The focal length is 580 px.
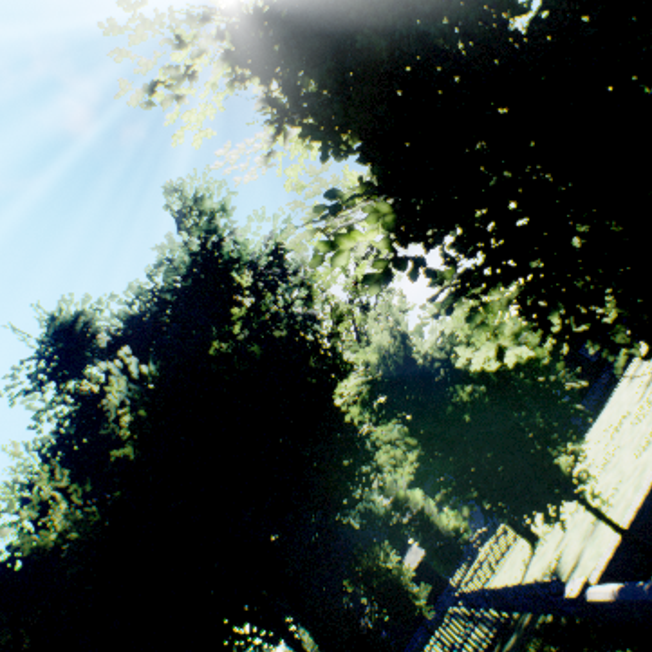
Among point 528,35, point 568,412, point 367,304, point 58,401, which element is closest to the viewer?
point 528,35

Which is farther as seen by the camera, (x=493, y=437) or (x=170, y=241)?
(x=170, y=241)

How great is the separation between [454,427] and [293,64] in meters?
9.23

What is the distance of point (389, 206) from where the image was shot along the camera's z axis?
4423 millimetres

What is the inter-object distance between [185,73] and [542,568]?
25.3m

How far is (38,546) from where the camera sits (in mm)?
23544

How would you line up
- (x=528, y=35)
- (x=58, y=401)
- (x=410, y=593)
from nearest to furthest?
(x=528, y=35)
(x=410, y=593)
(x=58, y=401)

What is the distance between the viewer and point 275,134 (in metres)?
5.85

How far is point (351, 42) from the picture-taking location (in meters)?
5.02

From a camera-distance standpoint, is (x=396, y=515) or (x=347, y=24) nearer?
(x=347, y=24)

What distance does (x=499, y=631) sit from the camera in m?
23.5

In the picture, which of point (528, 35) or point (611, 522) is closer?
point (528, 35)

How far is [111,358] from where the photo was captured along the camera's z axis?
133 feet

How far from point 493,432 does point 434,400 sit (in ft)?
4.36

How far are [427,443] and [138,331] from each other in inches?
1260

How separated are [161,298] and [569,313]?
44.1 m

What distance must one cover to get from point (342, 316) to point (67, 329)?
21.6 meters

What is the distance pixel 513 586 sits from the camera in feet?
63.5

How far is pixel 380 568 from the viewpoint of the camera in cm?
4120

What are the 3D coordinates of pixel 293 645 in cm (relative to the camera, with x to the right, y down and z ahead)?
(-129, 1339, 2679)

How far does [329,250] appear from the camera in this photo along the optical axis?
4.29 meters

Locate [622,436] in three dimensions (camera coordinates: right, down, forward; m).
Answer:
(13.78, 4.97, 26.93)

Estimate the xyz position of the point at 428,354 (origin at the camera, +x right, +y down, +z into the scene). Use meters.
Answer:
(2.48, 0.62, 13.86)
